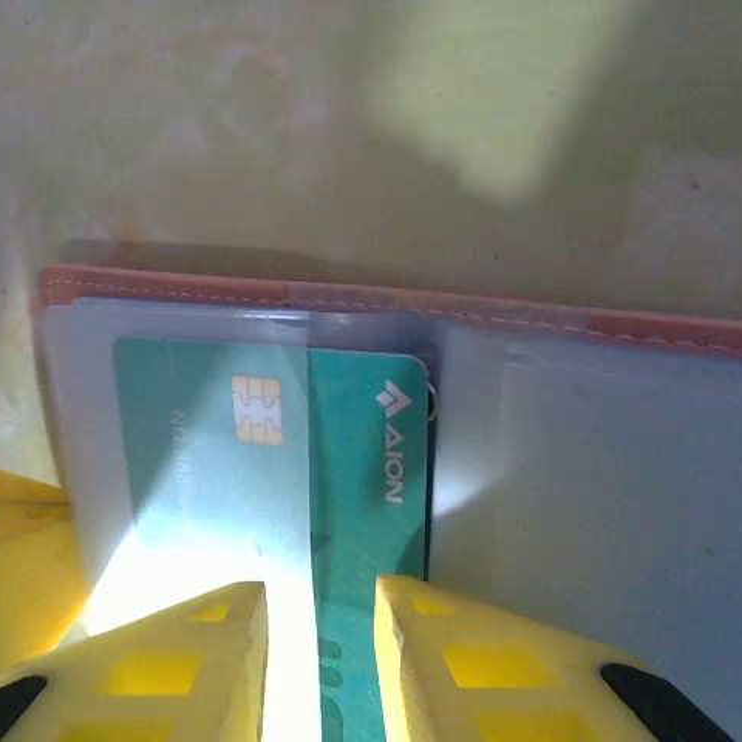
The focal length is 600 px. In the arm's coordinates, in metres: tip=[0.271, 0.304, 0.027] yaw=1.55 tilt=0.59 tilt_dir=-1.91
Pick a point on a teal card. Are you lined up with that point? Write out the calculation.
Teal card: at (353, 447)
Where the gripper would land: (352, 576)
Offset right in the picture ≈ 0.001 m
Offset up in the picture ≈ 0.024 m
Picture right, in the arm's axes = (cos(yaw), sin(yaw)) = (cos(1.55), sin(1.55)) = (0.021, 1.000)
Picture up, in the arm's axes = (-sin(yaw), cos(yaw)) = (-1.000, 0.021)
Move = offset right * picture right + offset up * picture up = 0.001 * (0.021, 1.000) + 0.024 * (-1.000, 0.021) = (-0.024, 0.002) m
Goal = tip + move = (0.271, 0.304) + (-0.024, 0.002) = (0.247, 0.306) m
Distance to move = sqrt((-0.024)^2 + 0.002^2) = 0.024 m
Lined up (within 0.02 m)? 0.024 >= 0.02, so no
